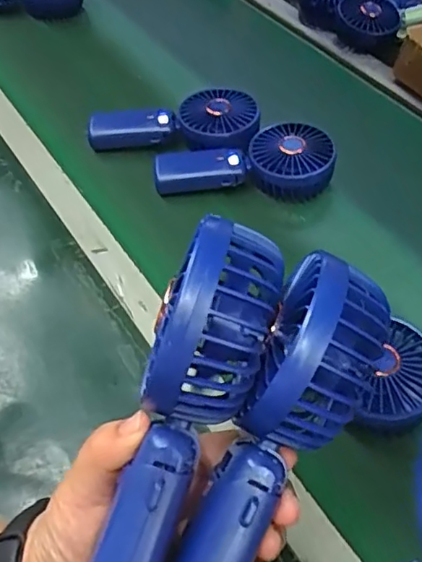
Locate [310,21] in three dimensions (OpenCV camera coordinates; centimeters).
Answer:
(14.3, -37.4, 79.1)

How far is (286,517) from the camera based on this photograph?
0.841 feet

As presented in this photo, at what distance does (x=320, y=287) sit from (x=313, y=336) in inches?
0.87

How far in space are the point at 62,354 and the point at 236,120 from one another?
0.31 meters

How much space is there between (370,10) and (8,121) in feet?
1.58

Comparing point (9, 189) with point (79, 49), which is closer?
point (9, 189)

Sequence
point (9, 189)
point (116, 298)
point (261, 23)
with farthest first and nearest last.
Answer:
1. point (261, 23)
2. point (9, 189)
3. point (116, 298)

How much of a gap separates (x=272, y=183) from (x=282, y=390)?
14.13 inches

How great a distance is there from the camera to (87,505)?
26.8cm

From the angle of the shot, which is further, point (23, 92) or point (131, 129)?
point (23, 92)

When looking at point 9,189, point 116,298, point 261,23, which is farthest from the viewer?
point 261,23

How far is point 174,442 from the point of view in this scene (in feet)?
0.81

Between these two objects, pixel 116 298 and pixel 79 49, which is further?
pixel 79 49

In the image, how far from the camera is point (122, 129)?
0.61 metres

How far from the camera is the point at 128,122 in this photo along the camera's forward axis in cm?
62.0

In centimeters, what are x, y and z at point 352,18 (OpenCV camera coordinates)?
(19.4, -36.1, 75.0)

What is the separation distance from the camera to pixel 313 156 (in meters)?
0.57

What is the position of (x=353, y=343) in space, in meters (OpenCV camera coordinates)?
(0.059, 0.025, 0.239)

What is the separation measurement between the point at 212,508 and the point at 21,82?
74.8 cm

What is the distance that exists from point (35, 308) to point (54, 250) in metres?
0.06

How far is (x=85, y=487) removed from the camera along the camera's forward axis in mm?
265

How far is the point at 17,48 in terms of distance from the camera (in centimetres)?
80.9

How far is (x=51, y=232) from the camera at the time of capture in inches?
21.09
